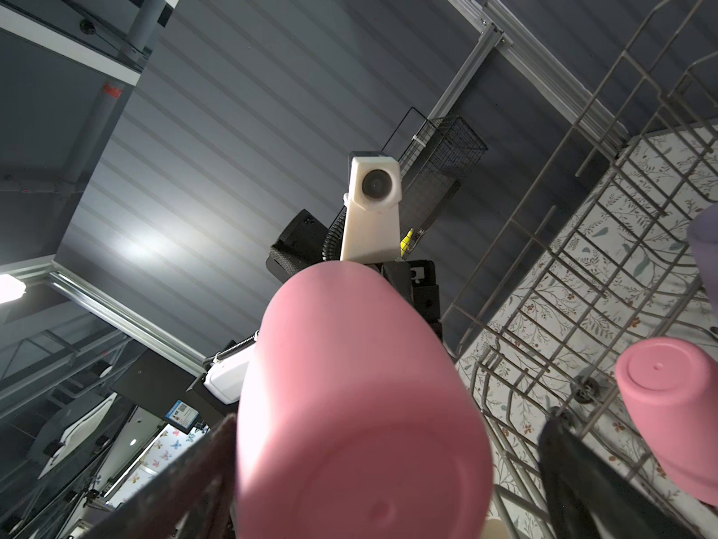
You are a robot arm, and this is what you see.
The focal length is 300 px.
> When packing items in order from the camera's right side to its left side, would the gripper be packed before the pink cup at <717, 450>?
no
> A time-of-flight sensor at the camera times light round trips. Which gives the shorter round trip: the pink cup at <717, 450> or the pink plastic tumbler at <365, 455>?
the pink plastic tumbler
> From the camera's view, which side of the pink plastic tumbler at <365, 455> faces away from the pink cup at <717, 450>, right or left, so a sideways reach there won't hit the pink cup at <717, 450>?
left
